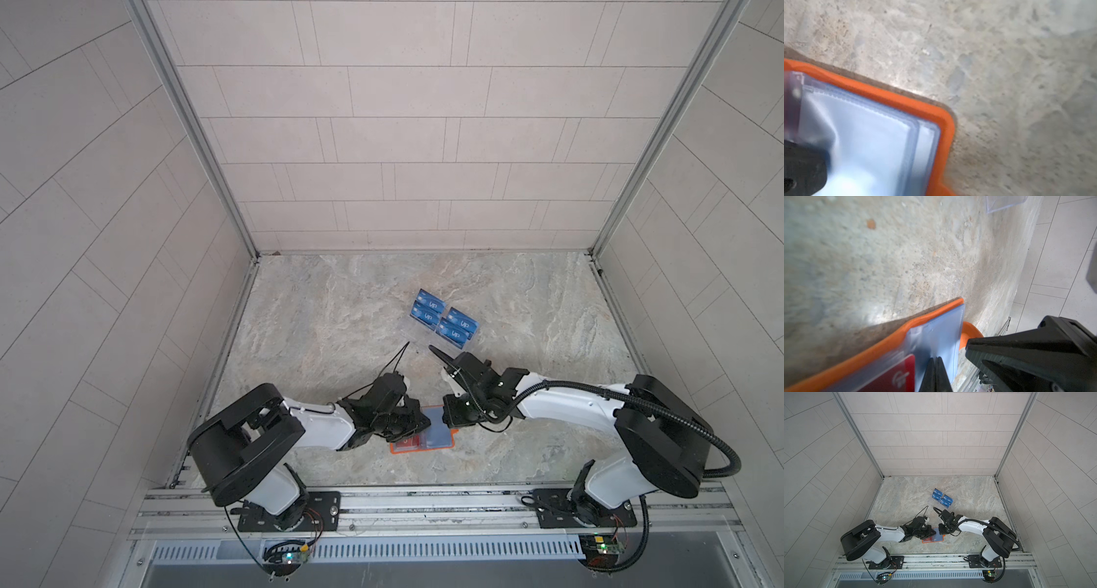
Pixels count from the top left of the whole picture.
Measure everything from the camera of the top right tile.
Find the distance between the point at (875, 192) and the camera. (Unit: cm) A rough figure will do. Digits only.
11
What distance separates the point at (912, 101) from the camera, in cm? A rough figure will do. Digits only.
10
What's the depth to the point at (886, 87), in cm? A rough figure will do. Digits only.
10
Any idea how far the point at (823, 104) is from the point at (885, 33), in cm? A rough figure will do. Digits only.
4
